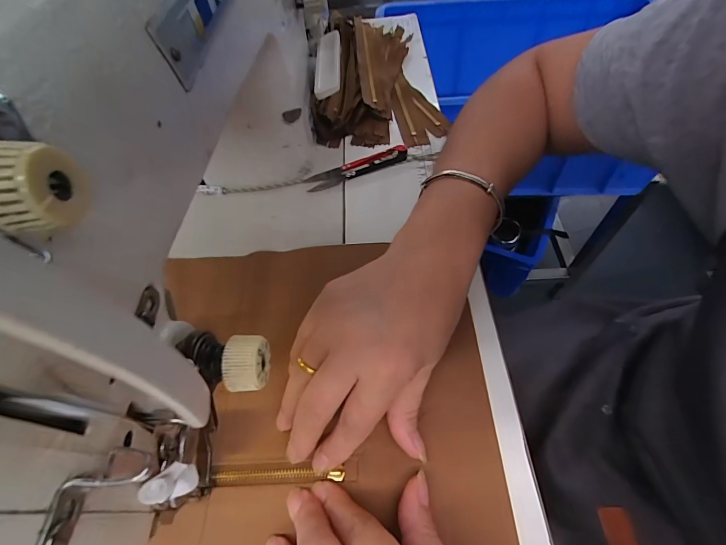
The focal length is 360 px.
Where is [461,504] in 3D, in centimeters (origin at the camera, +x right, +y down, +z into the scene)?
(5.7, 13.4, 20.8)

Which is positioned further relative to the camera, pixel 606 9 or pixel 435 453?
pixel 606 9

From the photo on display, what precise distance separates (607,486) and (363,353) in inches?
11.22

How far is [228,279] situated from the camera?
29.9 centimetres

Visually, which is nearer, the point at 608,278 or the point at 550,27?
the point at 550,27

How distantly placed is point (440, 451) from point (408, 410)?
0.120 ft

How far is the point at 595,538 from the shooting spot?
0.941 ft

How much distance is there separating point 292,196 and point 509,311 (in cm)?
83.9

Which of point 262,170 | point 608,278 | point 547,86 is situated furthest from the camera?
point 608,278

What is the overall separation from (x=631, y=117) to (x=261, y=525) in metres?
0.346

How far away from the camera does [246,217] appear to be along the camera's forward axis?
0.345 meters

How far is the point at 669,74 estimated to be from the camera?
0.708 ft

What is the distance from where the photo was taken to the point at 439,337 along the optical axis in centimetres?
19.7

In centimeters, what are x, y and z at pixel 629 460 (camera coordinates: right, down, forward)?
(23.4, 16.5, 31.6)

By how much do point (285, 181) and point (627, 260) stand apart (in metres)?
0.943

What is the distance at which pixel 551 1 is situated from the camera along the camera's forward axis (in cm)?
72.2

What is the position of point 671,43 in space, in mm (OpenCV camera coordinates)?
(183, -136, 214)

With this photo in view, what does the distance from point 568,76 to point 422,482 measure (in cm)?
29.9

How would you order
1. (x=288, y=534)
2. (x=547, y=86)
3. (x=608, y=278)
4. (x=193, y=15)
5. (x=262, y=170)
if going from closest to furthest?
(x=193, y=15) < (x=288, y=534) < (x=547, y=86) < (x=262, y=170) < (x=608, y=278)

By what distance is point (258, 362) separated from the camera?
129mm

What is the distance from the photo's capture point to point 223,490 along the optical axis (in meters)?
0.219

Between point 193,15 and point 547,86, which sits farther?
point 547,86

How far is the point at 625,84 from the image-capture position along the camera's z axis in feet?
0.770
